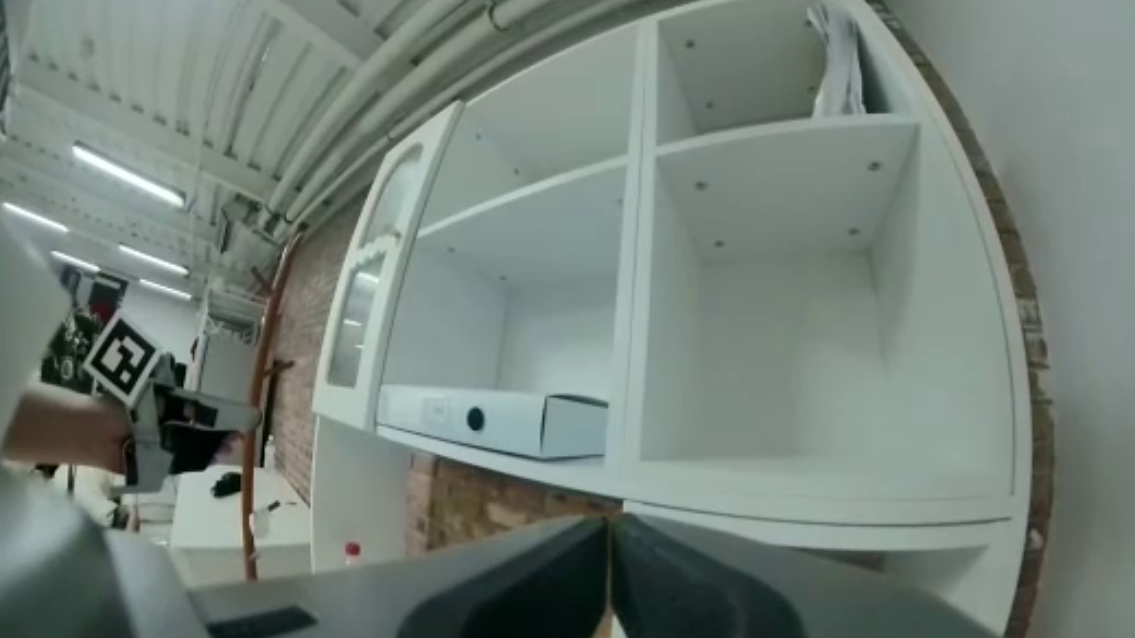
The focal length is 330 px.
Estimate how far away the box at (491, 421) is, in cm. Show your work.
Physical size: about 6.4 cm
Edge pixels: (490, 452), (494, 388)
Apparent size = sqrt((494 - 490)^2 + (452 - 388)^2) = 64 px
Distance from the camera = focal length * physical size / apparent size = 330 * 6.4 / 64 = 33.0 cm
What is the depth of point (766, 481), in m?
0.203
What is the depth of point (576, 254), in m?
0.518
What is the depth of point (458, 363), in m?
0.574
